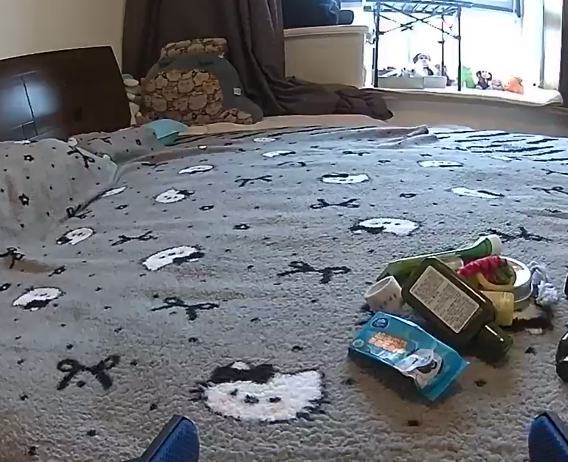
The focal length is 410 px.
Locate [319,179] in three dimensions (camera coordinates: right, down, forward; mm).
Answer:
(68, -101, 800)

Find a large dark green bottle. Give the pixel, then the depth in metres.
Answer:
(457, 307), 0.304 metres

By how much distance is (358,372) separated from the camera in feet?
0.974

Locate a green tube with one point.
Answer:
[447, 258]

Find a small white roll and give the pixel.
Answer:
(384, 297)

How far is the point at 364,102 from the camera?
66.05 inches

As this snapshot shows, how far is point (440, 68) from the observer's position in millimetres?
2161

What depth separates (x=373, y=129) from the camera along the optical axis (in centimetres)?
124.0

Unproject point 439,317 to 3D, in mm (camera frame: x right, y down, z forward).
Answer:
(128, 70, 311)

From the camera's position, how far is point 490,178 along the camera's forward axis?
2.425ft

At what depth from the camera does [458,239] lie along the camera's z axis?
0.500m

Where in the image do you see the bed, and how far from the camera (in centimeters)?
[301, 248], 53.5 centimeters

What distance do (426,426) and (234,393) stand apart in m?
0.146

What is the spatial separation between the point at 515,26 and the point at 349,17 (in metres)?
1.086

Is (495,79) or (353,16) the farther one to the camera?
(495,79)

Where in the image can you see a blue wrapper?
(405, 355)

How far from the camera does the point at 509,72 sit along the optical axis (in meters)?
2.108

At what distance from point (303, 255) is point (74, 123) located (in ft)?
4.304

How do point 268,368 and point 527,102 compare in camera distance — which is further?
point 527,102

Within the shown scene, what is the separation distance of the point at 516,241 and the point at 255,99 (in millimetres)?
1496

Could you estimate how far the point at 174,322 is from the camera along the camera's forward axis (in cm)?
39.6

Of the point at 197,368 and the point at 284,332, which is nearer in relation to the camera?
the point at 197,368
